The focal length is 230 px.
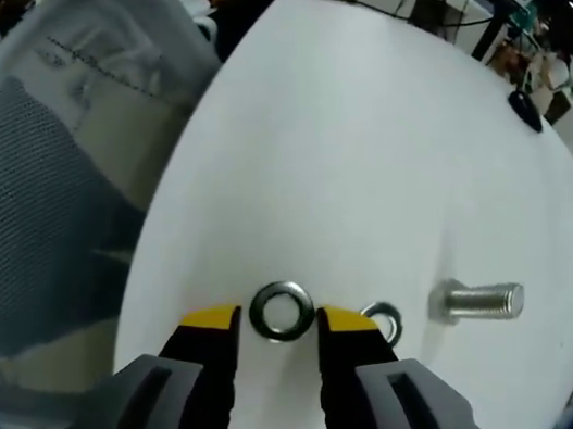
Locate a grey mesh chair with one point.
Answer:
(34, 215)

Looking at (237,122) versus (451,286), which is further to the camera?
(237,122)

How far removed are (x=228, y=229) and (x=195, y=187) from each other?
38 millimetres

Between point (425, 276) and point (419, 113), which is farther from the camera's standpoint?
point (419, 113)

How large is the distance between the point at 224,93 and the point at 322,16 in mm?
199

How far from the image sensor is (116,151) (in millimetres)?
150

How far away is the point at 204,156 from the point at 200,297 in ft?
0.304

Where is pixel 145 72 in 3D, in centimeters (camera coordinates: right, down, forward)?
(-12.5, -12.9, 14.9)

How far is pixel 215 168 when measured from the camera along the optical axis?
14.6 centimetres

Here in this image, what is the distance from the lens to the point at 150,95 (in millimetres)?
165

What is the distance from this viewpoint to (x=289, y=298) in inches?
4.91

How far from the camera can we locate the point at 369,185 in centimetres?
14.7

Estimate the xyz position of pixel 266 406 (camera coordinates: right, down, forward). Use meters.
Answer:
(-0.009, 0.117, 0.104)

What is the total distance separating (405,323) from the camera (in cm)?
12.1

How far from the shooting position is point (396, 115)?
16.8cm

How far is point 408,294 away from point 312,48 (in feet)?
0.774

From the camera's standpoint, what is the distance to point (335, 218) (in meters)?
0.139
